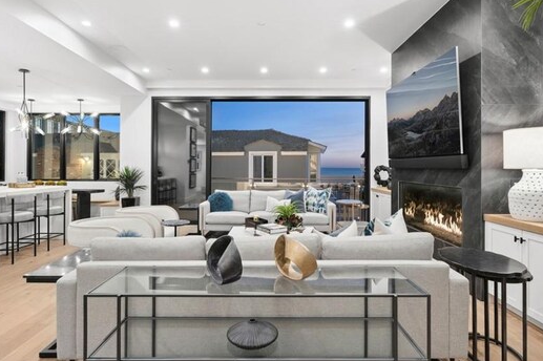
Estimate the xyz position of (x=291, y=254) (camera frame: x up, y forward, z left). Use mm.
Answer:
(-392, 1835, -110)

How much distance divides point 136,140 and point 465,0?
6.05 m

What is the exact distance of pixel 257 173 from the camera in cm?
1048

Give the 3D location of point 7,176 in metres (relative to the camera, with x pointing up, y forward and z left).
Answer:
(0.10, 8.42, 6.15)

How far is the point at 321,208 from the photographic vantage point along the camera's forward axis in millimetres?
5388

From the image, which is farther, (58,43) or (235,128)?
(235,128)

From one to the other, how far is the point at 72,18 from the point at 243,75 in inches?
113

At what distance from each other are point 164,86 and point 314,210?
392 cm

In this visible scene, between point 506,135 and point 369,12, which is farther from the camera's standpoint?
point 369,12

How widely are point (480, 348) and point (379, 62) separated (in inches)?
173

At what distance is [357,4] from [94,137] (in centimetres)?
720

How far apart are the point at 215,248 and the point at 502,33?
3.06 m

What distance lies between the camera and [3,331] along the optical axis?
106 inches

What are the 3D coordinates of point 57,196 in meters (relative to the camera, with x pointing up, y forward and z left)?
(-0.25, 5.67, 3.38)

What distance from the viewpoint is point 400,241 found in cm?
207

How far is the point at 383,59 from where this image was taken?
206 inches

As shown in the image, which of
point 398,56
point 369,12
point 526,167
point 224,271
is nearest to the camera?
point 224,271

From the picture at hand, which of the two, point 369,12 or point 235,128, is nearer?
point 369,12

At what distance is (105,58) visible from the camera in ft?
17.0

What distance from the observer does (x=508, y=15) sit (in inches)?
113

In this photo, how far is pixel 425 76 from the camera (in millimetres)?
3595

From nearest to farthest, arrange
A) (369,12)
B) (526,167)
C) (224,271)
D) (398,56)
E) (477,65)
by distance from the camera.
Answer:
(224,271)
(526,167)
(477,65)
(369,12)
(398,56)

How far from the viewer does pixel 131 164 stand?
22.9 feet
